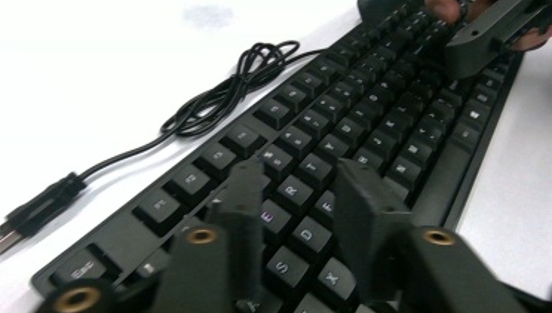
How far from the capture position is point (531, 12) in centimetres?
15.4

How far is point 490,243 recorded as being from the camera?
0.17m

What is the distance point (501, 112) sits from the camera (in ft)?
0.75

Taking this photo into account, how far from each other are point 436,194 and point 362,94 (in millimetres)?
82

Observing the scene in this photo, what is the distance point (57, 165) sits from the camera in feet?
0.56

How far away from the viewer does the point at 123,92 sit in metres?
0.21

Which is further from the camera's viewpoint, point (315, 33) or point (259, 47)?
point (315, 33)

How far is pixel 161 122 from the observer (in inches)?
7.94

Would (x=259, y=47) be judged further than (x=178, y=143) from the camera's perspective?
Yes

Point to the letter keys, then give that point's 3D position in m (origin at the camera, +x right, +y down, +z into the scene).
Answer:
(302,187), at (0.012, 0.015, 0.157)

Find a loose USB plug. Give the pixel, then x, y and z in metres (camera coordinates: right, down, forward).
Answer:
(27, 216), at (-0.112, 0.027, 0.141)

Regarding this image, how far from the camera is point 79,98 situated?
0.21 meters

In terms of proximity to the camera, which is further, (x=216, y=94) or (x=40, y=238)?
(x=216, y=94)

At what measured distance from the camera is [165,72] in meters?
0.23

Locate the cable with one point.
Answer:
(217, 107)

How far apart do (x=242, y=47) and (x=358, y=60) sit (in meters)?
0.10

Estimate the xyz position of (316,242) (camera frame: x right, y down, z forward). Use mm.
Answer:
(18, 37, 139)

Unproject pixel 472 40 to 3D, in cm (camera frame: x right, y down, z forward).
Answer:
(8.9, -5.2, 14.7)

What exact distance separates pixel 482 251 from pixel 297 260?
0.345ft

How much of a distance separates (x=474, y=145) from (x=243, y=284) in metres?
0.18
